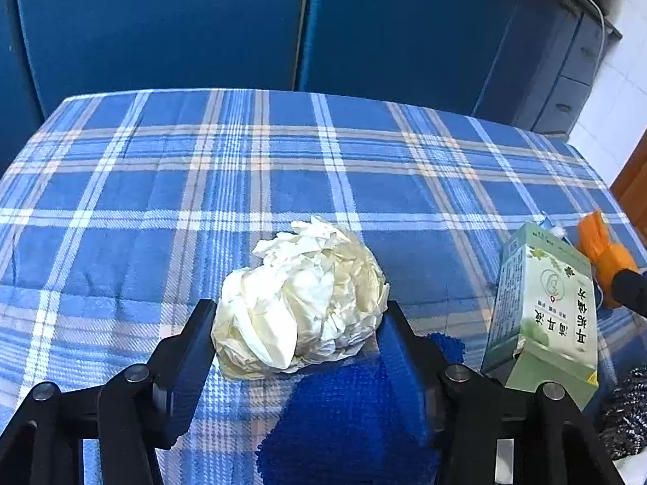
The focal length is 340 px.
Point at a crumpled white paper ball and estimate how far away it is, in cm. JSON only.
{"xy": [302, 296], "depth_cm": 9.4}
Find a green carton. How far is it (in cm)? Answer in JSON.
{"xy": [547, 311], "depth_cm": 12.1}
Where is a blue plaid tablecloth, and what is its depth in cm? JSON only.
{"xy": [198, 173], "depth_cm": 19.4}
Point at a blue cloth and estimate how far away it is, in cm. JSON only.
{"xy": [353, 442], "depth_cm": 8.4}
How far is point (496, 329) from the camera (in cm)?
13.6
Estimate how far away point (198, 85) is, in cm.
42.3
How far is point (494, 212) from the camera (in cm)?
20.0
